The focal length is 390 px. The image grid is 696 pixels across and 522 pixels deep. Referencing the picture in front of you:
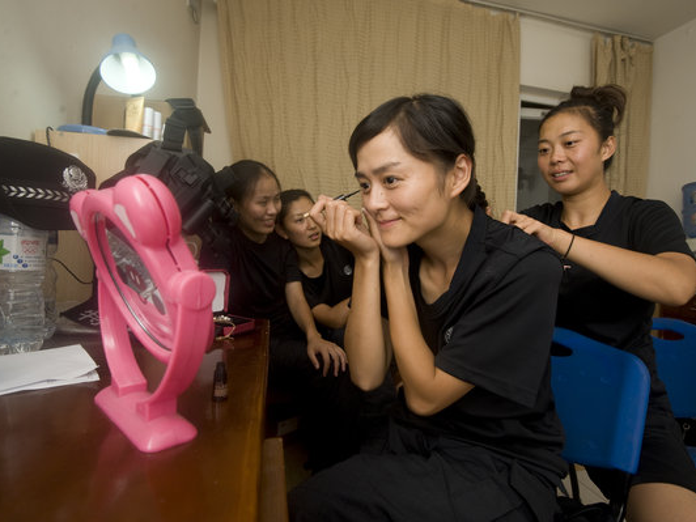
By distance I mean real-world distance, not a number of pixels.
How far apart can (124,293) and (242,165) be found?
4.99 feet

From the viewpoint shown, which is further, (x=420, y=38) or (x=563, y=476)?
(x=420, y=38)

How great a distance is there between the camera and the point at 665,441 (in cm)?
100

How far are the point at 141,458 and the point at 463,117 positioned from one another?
0.88m

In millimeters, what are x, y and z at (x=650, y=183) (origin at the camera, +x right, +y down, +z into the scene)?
(2700, -688, 3443)

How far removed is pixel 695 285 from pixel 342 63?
7.93ft

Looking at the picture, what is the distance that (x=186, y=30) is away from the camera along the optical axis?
7.65ft

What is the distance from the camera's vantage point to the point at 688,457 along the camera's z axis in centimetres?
98

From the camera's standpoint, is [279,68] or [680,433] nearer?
[680,433]

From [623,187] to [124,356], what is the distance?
395 cm

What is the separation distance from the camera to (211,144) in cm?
268

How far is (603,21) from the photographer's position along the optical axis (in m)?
3.19

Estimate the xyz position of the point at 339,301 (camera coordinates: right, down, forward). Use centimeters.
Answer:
(-4, 21, 206)

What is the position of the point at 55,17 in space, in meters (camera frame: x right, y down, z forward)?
(-0.96, -0.80, 1.30)

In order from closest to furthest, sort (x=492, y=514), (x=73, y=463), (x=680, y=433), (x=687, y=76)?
(x=73, y=463) < (x=492, y=514) < (x=680, y=433) < (x=687, y=76)

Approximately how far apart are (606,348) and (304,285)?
144 cm

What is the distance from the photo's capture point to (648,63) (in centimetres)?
336

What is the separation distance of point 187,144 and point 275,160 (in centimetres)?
96

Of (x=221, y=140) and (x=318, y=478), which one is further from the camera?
(x=221, y=140)

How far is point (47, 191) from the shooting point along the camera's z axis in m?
0.88

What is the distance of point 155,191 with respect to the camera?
45 centimetres

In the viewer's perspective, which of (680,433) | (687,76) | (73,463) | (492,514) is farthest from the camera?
(687,76)

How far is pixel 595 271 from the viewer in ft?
3.50
